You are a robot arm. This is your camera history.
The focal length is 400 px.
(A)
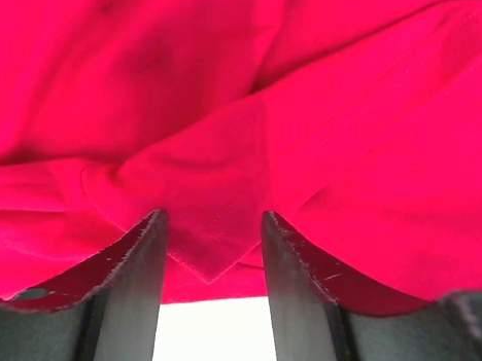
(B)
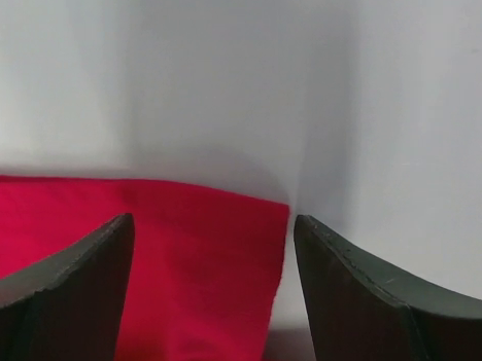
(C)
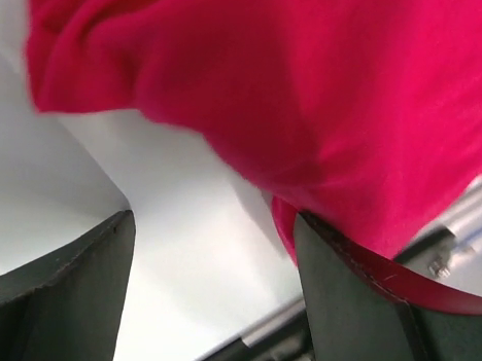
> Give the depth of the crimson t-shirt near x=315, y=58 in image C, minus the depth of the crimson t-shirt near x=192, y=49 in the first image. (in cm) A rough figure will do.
-4 centimetres.
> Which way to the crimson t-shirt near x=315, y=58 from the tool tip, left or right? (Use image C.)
Right.
